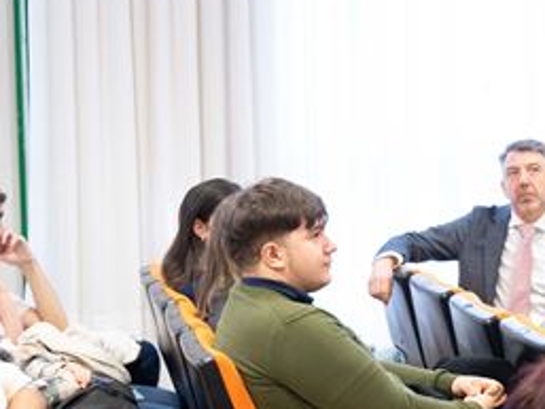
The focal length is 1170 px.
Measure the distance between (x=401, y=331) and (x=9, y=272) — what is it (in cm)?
145

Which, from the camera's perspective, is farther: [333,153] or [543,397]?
[333,153]

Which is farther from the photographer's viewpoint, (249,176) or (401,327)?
(249,176)

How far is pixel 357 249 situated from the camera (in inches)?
184

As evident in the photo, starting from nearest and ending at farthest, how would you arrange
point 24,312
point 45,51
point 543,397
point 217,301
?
1. point 543,397
2. point 217,301
3. point 24,312
4. point 45,51

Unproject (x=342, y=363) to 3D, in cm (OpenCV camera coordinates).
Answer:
(14, 32, 234)

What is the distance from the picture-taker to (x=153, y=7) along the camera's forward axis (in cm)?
451

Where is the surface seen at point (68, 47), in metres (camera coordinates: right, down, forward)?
(-0.74, -0.57, 4.44)

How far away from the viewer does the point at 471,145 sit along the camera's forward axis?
475 centimetres

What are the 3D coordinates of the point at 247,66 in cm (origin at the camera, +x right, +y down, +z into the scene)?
(-9, -53, 457)

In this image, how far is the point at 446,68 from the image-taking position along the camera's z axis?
4751mm

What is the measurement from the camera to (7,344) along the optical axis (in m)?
3.10

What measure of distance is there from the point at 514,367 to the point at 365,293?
73.5 inches

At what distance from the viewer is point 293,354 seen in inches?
92.2

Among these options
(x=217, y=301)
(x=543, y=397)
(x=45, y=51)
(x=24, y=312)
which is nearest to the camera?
(x=543, y=397)

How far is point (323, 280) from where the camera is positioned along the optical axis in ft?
8.49

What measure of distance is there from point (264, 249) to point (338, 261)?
211 centimetres

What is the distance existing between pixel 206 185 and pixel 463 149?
1.52m

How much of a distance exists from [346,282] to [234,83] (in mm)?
896

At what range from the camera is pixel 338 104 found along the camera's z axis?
15.4 feet

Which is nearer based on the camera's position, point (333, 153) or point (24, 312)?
point (24, 312)

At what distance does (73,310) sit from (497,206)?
1.61 metres

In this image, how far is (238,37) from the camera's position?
180 inches
